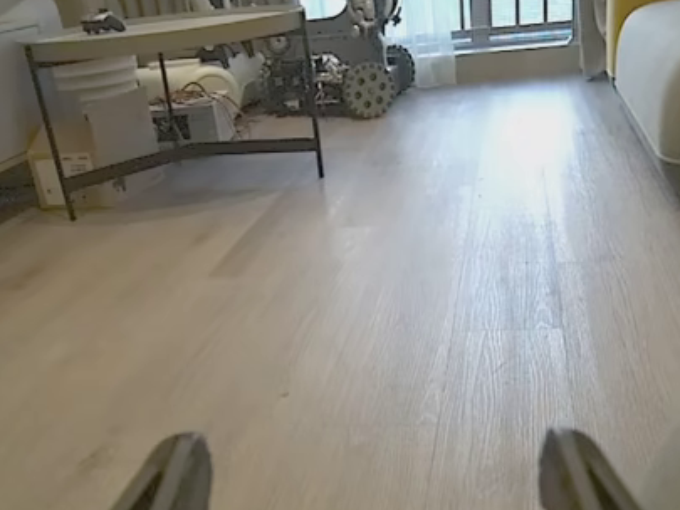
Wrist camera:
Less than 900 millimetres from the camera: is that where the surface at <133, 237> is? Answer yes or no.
no

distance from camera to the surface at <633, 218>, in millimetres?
The surface at <633, 218> sits about 1780 millimetres away.

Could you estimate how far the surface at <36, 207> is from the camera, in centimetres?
The depth is 254.9 centimetres.

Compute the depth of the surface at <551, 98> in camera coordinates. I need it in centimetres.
That's 313.5 centimetres.

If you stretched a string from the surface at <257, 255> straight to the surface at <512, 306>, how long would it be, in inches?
approx 26.2 inches

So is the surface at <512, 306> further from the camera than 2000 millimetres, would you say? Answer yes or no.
no

